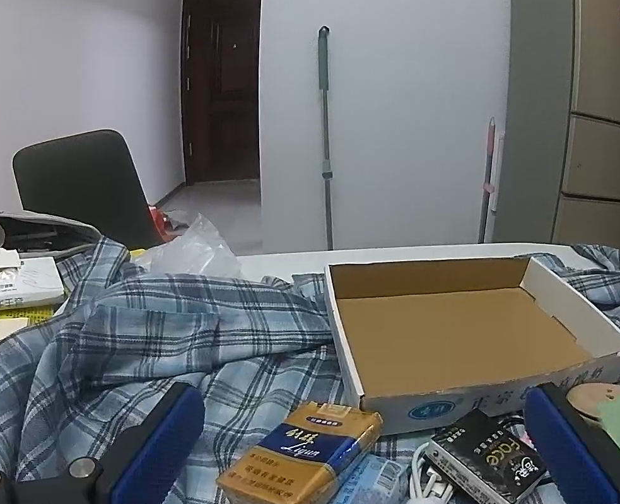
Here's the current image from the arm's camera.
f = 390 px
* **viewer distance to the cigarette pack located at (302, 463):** 18 cm.
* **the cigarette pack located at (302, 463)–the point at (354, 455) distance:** 3 cm.
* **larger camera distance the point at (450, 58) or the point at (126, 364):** The point at (450, 58).
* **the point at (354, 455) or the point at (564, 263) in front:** The point at (354, 455).
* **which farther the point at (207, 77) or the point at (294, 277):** The point at (207, 77).
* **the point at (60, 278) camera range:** 39 cm.
